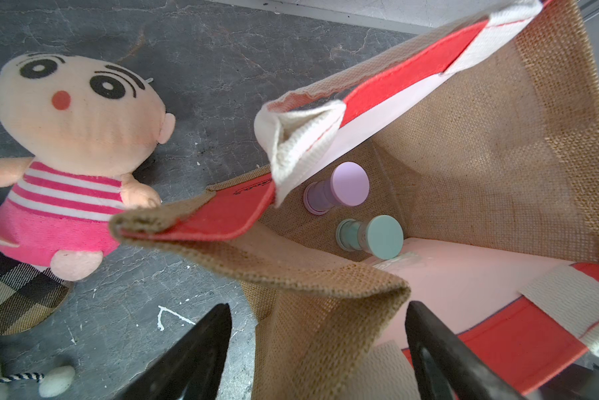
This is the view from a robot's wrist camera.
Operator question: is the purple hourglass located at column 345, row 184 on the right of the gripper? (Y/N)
Y
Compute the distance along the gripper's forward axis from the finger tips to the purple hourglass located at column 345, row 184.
14 cm
